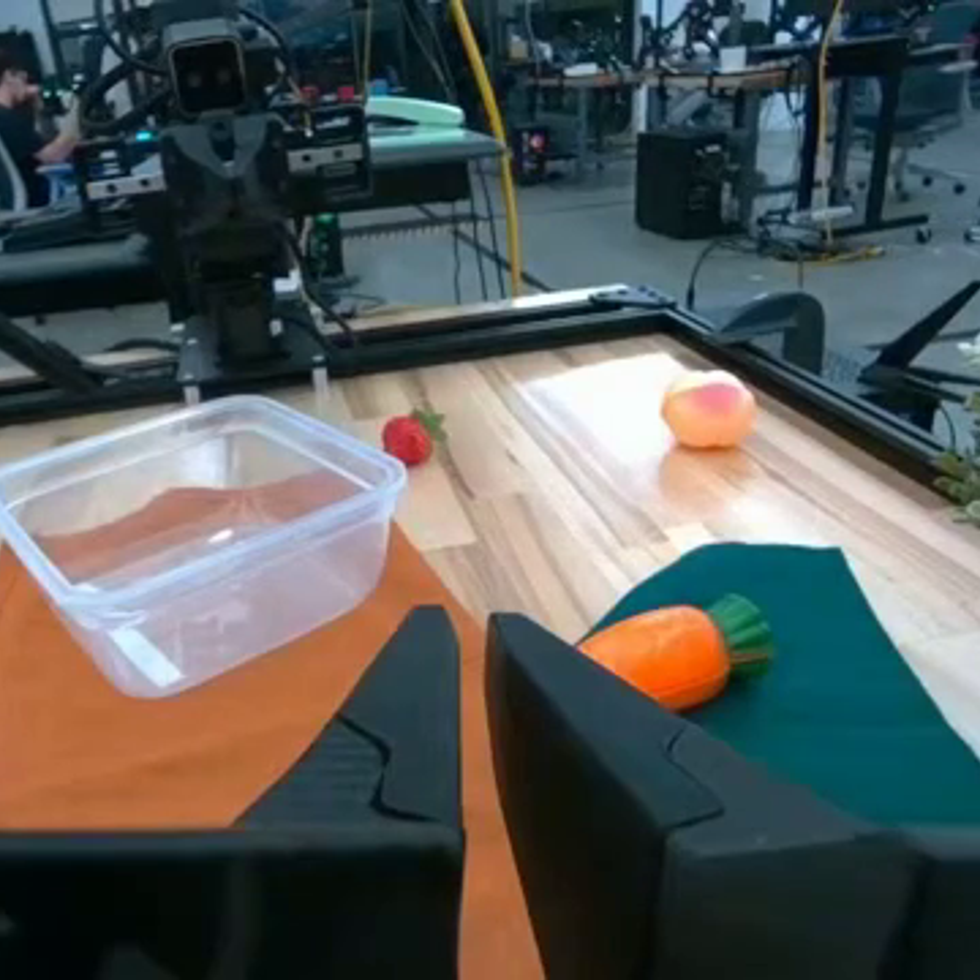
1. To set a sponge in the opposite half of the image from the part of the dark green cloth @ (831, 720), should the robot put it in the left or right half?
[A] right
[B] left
B
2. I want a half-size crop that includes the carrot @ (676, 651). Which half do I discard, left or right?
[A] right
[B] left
B
